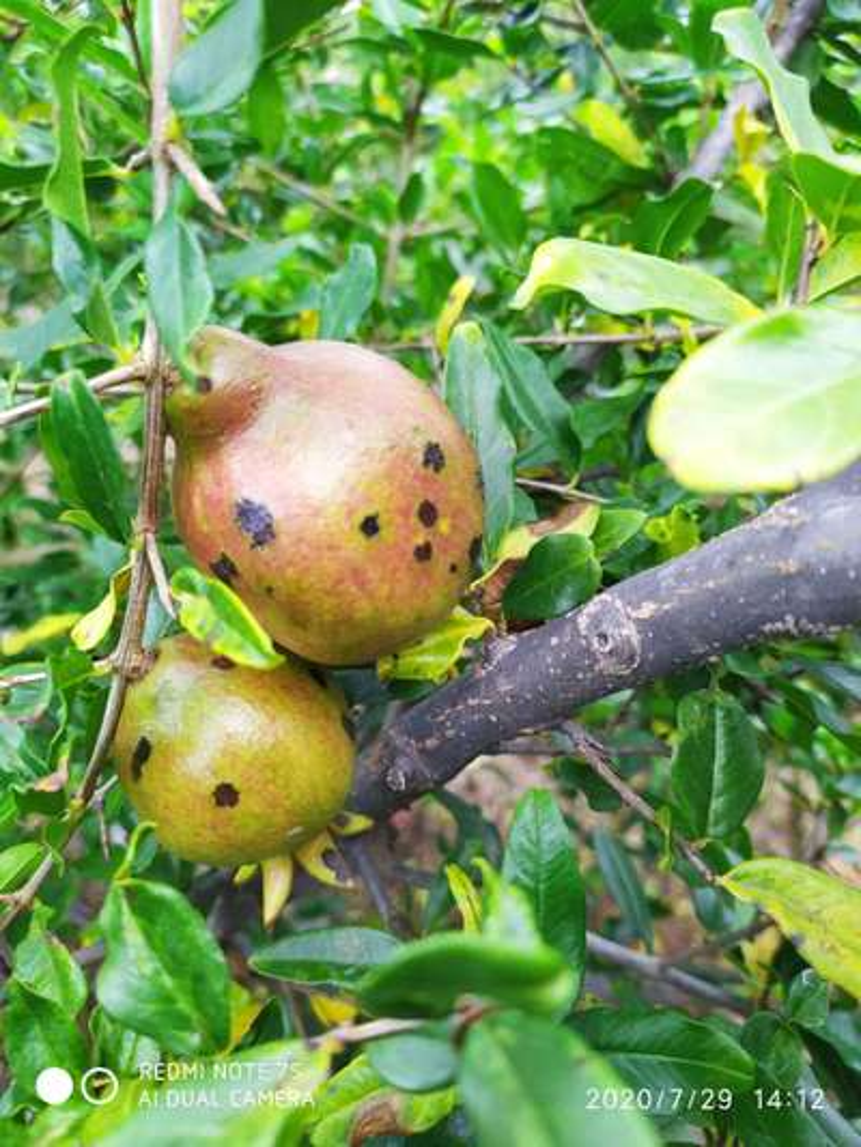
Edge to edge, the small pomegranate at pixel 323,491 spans 6 cm.
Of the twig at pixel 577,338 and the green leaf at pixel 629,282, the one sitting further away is the twig.
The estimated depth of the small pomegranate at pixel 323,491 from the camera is 34 cm.
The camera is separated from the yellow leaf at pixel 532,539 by 39 cm.
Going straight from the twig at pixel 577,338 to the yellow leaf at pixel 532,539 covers 9 cm.
